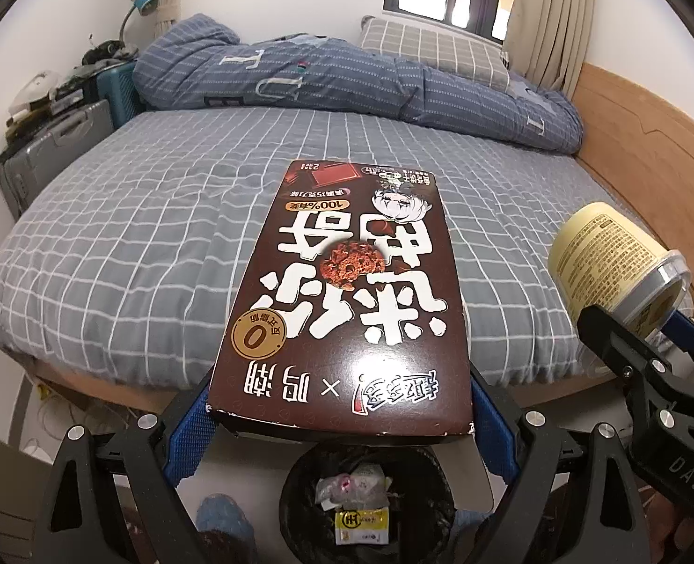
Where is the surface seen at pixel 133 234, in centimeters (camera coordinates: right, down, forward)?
(-28.5, -6.5, 30.4)

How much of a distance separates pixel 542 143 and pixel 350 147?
37.58 inches

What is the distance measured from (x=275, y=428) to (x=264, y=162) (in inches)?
19.27

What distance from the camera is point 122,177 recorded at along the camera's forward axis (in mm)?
415

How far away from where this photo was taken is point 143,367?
0.232 metres

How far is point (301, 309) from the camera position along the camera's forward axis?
10.4cm

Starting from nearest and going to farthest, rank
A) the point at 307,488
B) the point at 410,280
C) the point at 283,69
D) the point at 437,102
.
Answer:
1. the point at 410,280
2. the point at 307,488
3. the point at 283,69
4. the point at 437,102

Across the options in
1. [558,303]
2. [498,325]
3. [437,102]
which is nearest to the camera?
[498,325]

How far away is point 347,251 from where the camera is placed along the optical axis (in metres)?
0.122

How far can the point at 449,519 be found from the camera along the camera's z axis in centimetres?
32.6

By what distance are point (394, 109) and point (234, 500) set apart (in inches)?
47.53

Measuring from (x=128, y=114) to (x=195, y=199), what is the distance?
89.0 centimetres

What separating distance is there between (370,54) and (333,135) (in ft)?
1.398

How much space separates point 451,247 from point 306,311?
2.87 inches

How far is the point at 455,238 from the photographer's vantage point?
38.0 centimetres

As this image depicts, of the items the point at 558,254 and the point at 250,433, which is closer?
the point at 250,433

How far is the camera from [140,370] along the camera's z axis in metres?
0.232

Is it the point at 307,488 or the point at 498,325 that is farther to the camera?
the point at 307,488

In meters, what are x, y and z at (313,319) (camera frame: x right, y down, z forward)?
(-0.012, 0.014, 0.102)

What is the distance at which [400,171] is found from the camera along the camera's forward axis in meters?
0.164

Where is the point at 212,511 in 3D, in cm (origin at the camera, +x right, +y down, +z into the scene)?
(-29.5, 51.0, 43.3)

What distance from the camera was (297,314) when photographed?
103mm

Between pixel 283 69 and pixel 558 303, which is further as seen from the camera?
pixel 283 69
